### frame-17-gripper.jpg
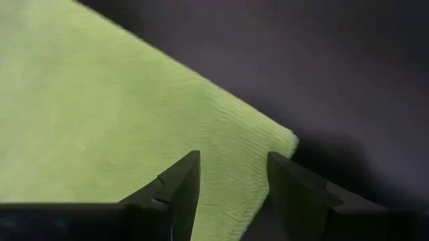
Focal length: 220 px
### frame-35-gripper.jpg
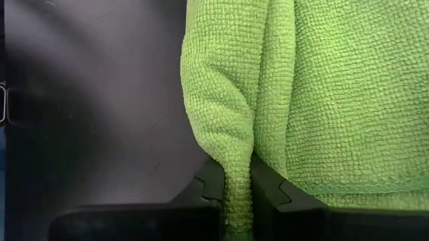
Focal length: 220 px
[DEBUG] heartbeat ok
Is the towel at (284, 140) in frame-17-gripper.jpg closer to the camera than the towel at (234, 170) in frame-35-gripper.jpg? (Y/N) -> N.
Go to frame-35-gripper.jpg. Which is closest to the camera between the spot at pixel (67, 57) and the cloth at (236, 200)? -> cloth at (236, 200)
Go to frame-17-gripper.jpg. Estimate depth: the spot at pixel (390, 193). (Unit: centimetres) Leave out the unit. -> 11.6
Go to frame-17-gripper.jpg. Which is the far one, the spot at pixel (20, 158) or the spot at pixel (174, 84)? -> spot at pixel (20, 158)
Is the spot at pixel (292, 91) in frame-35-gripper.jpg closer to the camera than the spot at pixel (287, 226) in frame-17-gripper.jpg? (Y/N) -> N.
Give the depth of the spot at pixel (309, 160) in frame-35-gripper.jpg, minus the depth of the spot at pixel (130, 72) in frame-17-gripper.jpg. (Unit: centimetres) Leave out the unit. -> -4.1
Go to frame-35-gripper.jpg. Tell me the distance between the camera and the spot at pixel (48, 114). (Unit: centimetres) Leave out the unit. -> 18.0
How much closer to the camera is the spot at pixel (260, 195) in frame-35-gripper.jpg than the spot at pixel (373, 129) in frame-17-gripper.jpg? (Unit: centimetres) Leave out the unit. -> 4.8
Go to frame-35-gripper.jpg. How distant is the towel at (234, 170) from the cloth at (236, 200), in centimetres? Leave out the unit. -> 1.1
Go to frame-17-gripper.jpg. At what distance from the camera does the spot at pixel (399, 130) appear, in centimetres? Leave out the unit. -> 11.5
